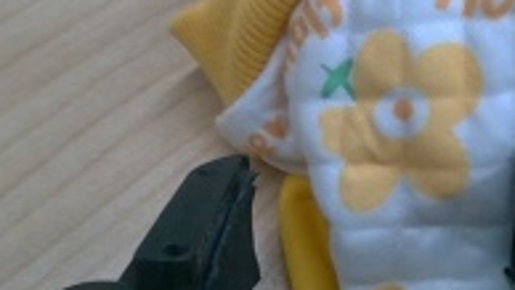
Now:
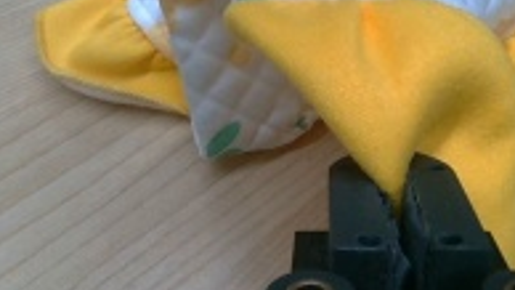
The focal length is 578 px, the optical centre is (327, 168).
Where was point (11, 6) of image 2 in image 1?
out of view
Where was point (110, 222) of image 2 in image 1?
out of view
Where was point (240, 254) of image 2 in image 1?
hidden
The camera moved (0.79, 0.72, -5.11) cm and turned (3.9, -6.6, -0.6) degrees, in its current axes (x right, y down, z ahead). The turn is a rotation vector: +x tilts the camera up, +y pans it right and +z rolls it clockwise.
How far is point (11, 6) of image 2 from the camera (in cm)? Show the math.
Match in image 1: out of view, so can't triangulate
Depth ≈ 22.1 cm
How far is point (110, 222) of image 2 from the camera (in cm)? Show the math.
Match in image 1: out of view, so can't triangulate
Depth ≈ 17.9 cm
